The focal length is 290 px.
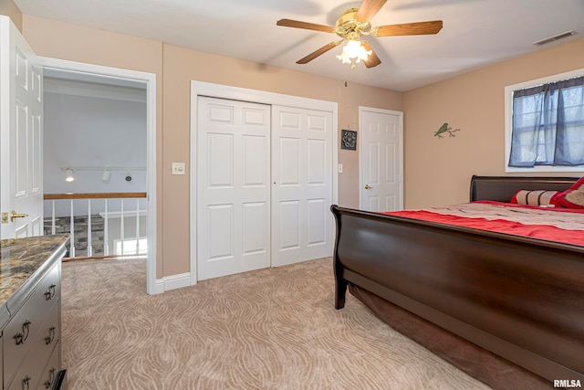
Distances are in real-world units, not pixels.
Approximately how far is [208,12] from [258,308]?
244 centimetres

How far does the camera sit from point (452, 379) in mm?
1544

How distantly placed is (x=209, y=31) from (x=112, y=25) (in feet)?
2.61

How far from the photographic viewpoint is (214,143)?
3113 millimetres

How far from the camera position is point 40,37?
7.64ft

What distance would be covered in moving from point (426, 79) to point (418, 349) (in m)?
3.45

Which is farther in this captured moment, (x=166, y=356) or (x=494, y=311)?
(x=166, y=356)

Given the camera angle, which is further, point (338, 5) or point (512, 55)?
point (512, 55)

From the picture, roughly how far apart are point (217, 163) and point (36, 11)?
1841mm

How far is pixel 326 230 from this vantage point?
3.89 meters

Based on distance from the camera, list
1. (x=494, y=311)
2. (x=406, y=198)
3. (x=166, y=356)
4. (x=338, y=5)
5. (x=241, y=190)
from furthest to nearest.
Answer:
(x=406, y=198) → (x=241, y=190) → (x=338, y=5) → (x=166, y=356) → (x=494, y=311)

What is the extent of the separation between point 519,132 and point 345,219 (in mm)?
2464

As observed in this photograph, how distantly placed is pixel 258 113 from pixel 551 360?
3.08 metres

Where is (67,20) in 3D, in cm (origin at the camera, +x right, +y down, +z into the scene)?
(-185, -144, 237)

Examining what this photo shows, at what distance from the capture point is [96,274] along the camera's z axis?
10.8 feet

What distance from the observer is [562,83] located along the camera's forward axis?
2.86 metres

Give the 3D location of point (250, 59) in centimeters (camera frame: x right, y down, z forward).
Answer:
(-46, -151, 321)

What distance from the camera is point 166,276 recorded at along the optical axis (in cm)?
284

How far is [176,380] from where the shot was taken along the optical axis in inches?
61.8

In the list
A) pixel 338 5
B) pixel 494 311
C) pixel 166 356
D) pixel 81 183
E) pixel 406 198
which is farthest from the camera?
pixel 81 183

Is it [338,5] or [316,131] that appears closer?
[338,5]

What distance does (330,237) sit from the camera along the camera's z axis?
12.9ft

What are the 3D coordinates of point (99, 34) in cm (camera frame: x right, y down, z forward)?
(-169, -141, 252)
